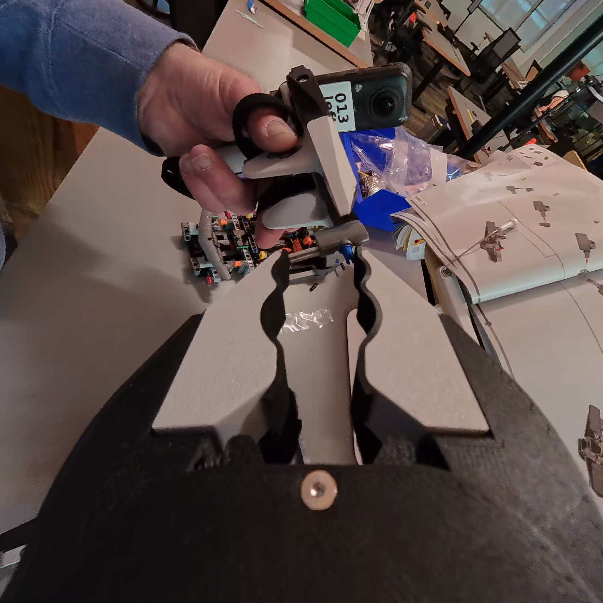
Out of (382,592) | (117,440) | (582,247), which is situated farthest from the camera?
(582,247)

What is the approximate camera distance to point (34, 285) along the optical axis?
0.31 metres

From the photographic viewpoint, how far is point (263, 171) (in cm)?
17.0

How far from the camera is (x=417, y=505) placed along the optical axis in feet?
0.16

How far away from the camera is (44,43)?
19.9cm

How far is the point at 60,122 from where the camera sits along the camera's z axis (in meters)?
0.61

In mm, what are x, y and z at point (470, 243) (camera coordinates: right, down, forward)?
(190, -67, 322)

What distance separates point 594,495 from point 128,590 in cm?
34.6

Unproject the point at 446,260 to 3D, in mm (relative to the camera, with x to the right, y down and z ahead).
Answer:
(163, -48, 325)

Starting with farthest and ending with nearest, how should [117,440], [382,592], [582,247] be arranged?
1. [582,247]
2. [117,440]
3. [382,592]

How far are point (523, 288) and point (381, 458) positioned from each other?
0.31 meters

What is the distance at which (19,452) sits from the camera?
0.26m

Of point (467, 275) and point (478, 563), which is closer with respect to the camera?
point (478, 563)

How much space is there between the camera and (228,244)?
41.1cm

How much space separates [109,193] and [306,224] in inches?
12.37

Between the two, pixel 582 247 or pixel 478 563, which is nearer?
pixel 478 563

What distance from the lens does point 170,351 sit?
0.275 feet

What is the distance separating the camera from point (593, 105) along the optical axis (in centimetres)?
156.0

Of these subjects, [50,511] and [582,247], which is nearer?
[50,511]

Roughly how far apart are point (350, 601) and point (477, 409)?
4.3cm

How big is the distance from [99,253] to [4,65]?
0.563 feet

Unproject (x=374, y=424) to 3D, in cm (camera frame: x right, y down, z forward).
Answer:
(1.8, 2.9, 7.5)

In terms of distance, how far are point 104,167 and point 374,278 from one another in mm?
424
